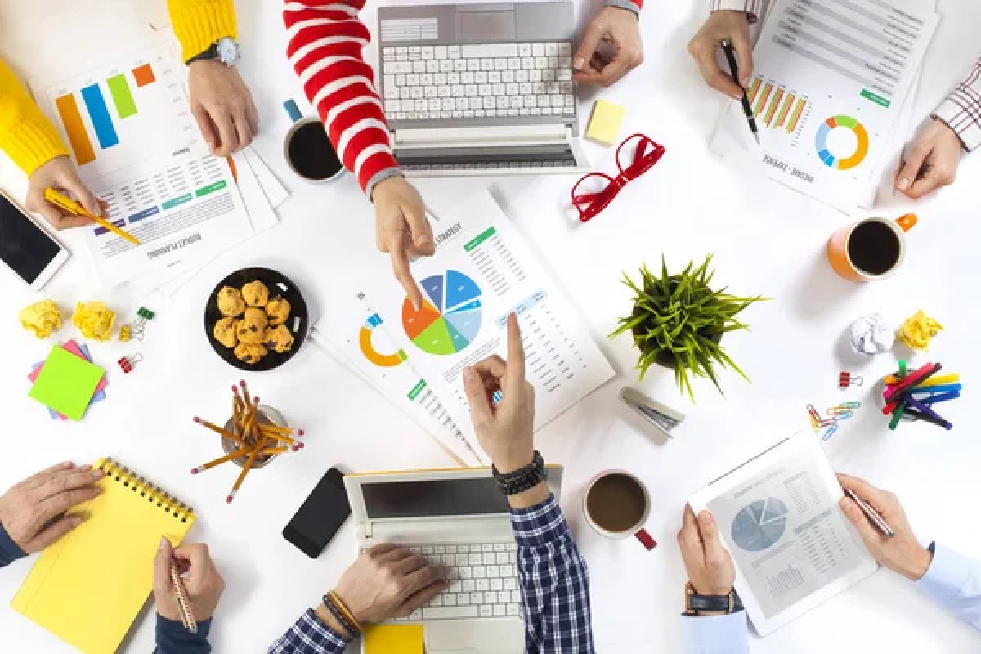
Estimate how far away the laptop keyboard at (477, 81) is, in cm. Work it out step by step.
Opposite edges: (379, 82), (571, 77)
Actual size across the view ≈ 32.0 cm
Apparent size = √((571 − 379)² + (82 − 77)²) = 192 px
Focal length ≈ 700 px
Distance = focal length × actual size ÷ apparent size = 700 × 32.0 ÷ 192 = 116.7 cm
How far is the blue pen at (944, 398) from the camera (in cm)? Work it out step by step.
Opposite edges: (925, 401), (960, 393)
Actual size across the view ≈ 5.6 cm
Apparent size = √((960 − 925)² + (401 − 393)²) = 36 px
Distance = focal length × actual size ÷ apparent size = 700 × 5.6 ÷ 36 = 108.9 cm
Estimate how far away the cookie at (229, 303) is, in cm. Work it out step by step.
Opposite edges: (231, 286), (231, 317)
Actual size across the view ≈ 4.9 cm
Apparent size = 317 − 286 = 31 px
Distance = focal length × actual size ÷ apparent size = 700 × 4.9 ÷ 31 = 110.6 cm
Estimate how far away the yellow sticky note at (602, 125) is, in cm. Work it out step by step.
Opposite edges: (611, 102), (597, 143)
Actual size across the view ≈ 7.4 cm
Apparent size = √((611 − 597)² + (143 − 102)²) = 43 px
Distance = focal length × actual size ÷ apparent size = 700 × 7.4 ÷ 43 = 120.5 cm
